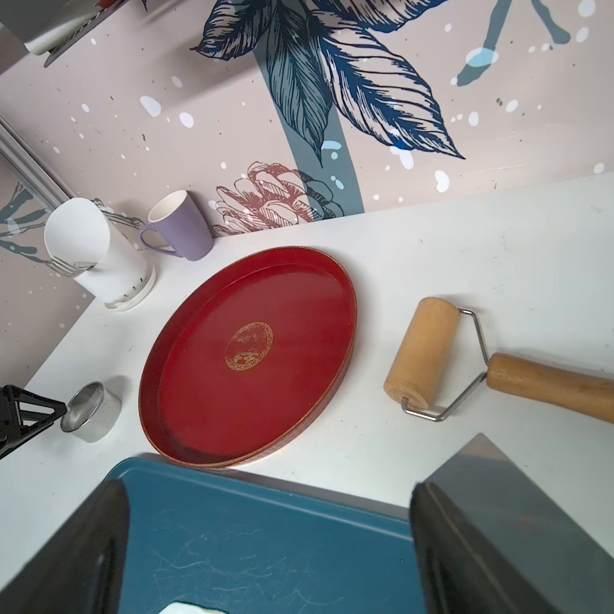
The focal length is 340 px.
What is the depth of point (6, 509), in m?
0.458
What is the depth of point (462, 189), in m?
0.459
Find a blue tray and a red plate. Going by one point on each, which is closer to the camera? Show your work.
Blue tray: pixel (234, 546), depth: about 29.8 cm
Red plate: pixel (250, 352), depth: about 44.0 cm
Comparison: 29.8 < 44.0
Closer: blue tray
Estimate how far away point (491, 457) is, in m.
0.263
